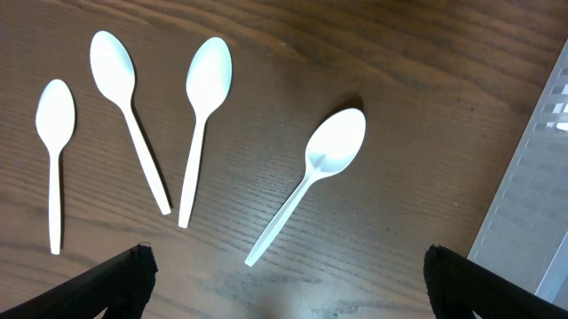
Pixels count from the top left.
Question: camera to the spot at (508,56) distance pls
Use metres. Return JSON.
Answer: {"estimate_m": 0.216}

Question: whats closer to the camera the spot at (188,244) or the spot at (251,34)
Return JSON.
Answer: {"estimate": "spot at (251,34)"}

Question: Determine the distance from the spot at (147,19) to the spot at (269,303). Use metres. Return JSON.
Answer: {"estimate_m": 0.275}

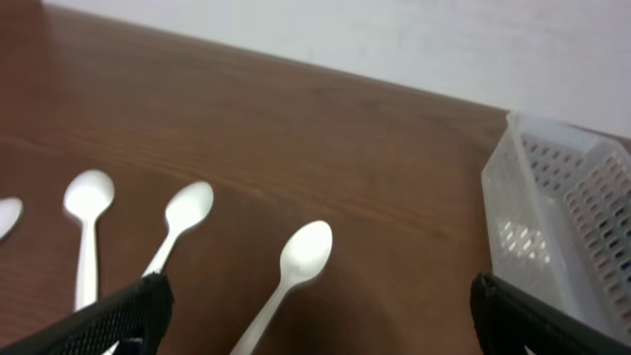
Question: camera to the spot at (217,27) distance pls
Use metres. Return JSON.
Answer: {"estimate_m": 0.548}

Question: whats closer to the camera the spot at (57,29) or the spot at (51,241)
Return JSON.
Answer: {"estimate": "spot at (51,241)"}

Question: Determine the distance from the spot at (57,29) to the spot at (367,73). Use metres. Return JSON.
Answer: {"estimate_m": 0.515}

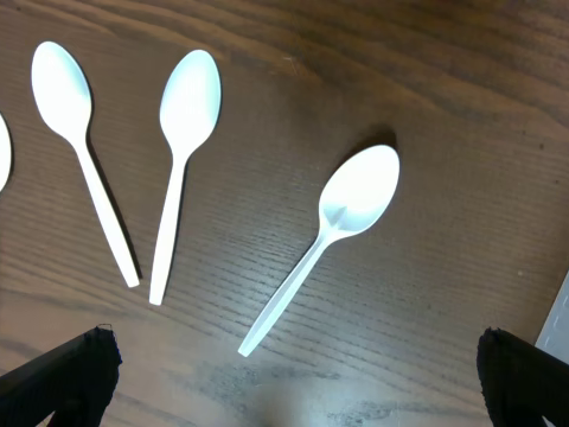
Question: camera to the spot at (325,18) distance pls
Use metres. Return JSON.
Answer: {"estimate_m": 0.226}

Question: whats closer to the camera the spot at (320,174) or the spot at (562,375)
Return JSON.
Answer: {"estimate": "spot at (562,375)"}

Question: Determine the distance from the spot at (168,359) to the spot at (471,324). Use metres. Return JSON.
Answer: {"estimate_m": 0.207}

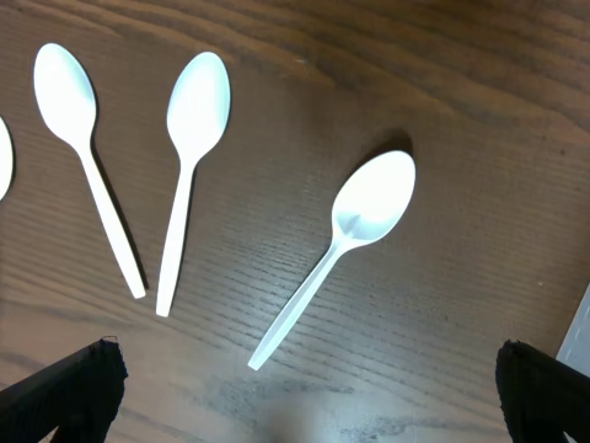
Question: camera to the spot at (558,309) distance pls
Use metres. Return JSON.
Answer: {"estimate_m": 0.234}

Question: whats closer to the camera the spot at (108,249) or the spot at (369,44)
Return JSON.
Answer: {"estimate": "spot at (369,44)"}

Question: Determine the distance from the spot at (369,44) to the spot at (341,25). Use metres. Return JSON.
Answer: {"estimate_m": 0.020}

